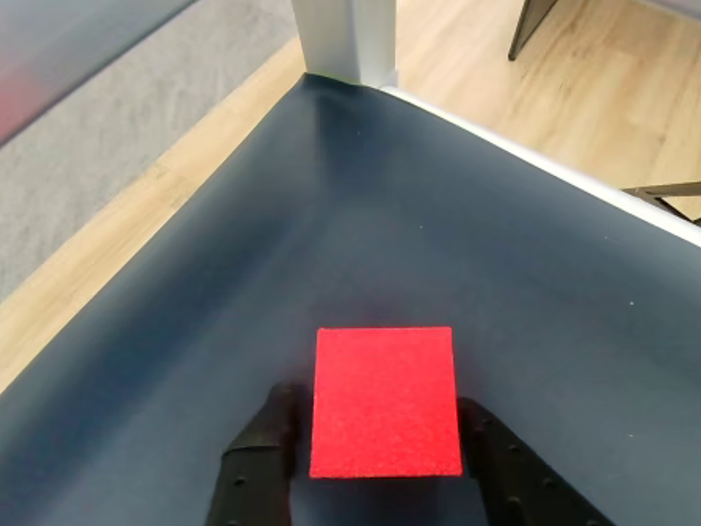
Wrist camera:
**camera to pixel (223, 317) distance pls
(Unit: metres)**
0.174m

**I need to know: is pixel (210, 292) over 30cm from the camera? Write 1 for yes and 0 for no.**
0

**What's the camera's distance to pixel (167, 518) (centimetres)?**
14.5cm

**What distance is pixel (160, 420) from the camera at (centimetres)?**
15.9cm

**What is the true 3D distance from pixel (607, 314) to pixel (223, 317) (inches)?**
4.8in

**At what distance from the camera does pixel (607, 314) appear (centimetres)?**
16.7cm

